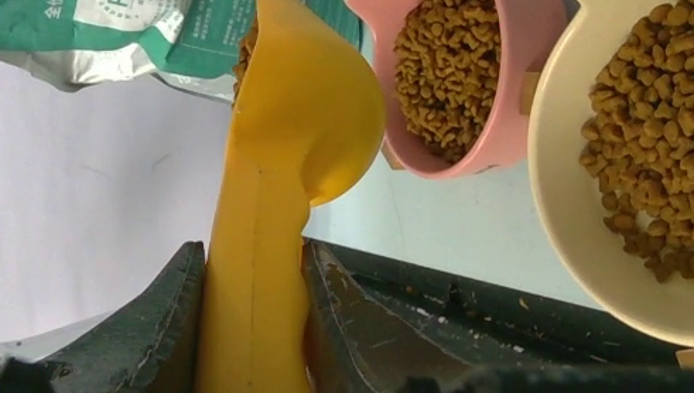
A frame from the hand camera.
From the viewpoint of this photo, the spot at pixel (648,89) is 24 cm away.
In camera coordinates, the spot at pixel (527,103) has a depth of 29 cm.
The image puts the spot at pixel (509,26) at a depth of 28 cm.
The image puts the spot at pixel (212,120) at a depth of 91 cm.
Between the spot at pixel (366,225) and the spot at pixel (119,67), the one closer to the camera is the spot at pixel (119,67).
The distance from the camera to the spot at pixel (386,348) is 8 cm.
